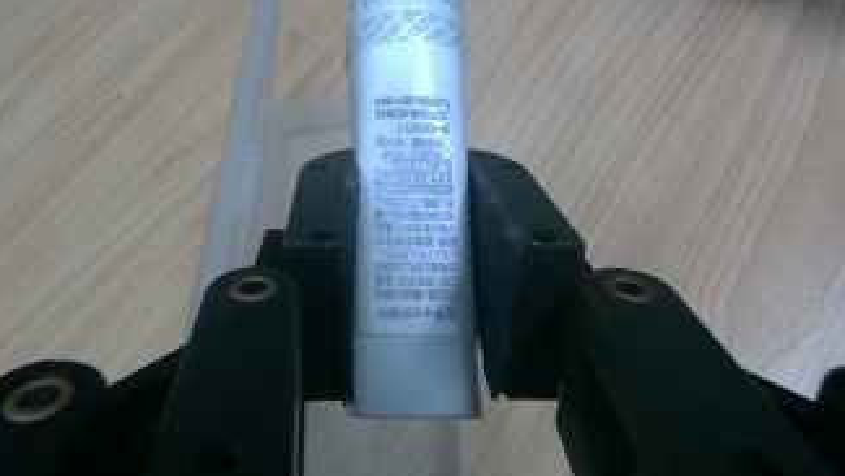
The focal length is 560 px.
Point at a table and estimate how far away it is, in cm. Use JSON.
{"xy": [11, 131], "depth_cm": 28.8}
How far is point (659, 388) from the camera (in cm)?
5.6
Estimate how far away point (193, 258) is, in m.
0.22
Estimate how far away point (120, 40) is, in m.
0.31
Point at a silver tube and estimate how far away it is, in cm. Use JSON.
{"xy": [409, 144], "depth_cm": 9.9}
